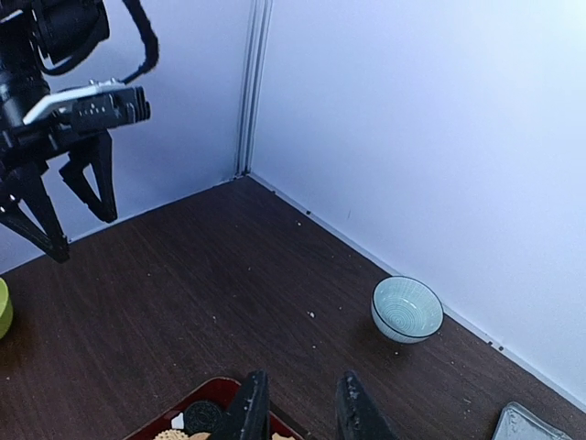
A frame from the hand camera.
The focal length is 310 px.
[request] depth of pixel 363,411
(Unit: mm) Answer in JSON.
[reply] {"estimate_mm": 66}
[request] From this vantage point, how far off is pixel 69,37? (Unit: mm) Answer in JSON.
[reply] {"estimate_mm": 170}
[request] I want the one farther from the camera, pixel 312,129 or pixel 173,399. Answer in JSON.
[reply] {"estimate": "pixel 312,129"}
